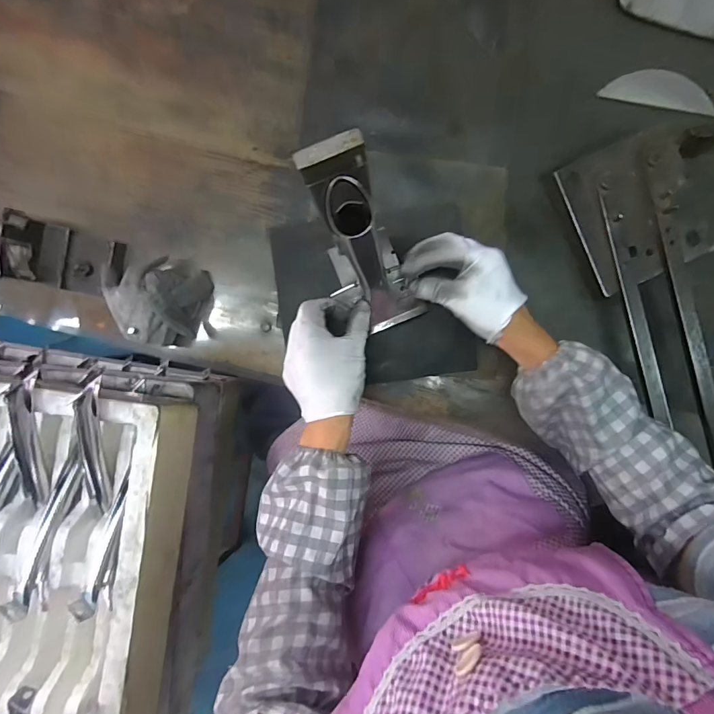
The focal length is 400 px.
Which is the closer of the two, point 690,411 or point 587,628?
point 587,628

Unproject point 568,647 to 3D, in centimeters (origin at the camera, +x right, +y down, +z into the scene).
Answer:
(11.4, 15.6, 19.5)

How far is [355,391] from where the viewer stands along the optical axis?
1.283ft

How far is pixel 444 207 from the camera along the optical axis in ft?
1.439

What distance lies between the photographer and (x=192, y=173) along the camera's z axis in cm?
47.2

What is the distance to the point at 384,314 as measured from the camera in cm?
41.8

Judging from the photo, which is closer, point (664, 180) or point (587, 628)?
point (587, 628)

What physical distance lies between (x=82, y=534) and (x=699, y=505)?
605 mm

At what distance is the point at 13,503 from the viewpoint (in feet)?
1.566

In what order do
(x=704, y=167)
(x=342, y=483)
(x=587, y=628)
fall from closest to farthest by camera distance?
(x=587, y=628) → (x=342, y=483) → (x=704, y=167)

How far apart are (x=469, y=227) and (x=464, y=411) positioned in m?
0.204

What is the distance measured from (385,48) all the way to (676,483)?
20.31 inches

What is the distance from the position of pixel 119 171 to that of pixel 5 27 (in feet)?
0.569

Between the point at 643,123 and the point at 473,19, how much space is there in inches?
8.11

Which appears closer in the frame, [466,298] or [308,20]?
[466,298]

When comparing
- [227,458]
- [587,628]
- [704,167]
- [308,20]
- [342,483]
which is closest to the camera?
[587,628]

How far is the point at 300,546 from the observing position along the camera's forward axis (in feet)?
1.148

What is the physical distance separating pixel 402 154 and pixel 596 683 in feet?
1.496

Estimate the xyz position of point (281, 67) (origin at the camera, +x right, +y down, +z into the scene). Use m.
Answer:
(-0.075, -0.304, 0.457)

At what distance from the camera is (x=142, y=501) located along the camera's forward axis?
440 mm

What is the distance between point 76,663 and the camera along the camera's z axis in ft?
1.542

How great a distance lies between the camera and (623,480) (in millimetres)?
337

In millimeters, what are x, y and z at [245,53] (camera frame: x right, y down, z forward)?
(-112, -317, 460)
